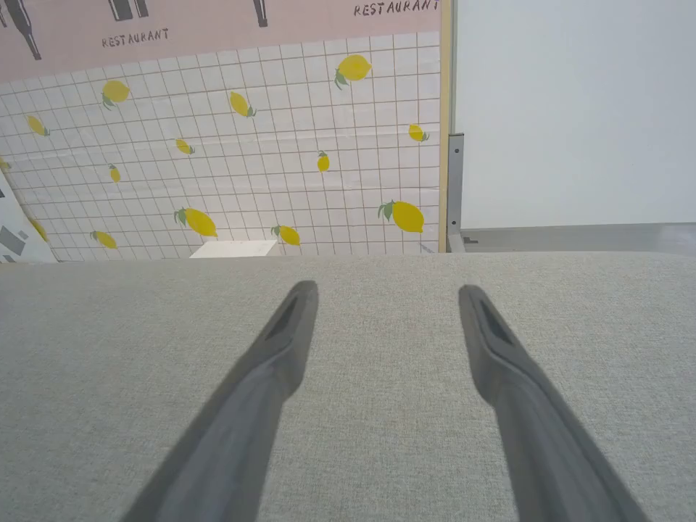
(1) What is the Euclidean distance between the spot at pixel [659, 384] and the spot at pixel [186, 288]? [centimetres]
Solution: About 45.2 cm apart.
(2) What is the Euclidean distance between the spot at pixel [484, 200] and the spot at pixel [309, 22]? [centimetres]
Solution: About 65.8 cm apart.
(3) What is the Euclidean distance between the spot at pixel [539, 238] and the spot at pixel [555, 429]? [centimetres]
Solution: About 116.3 cm apart.
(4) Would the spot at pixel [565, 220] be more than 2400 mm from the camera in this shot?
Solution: nope
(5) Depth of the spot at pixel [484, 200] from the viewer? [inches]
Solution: It's 41.1 in away.
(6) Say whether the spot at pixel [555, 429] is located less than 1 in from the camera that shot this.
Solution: nope
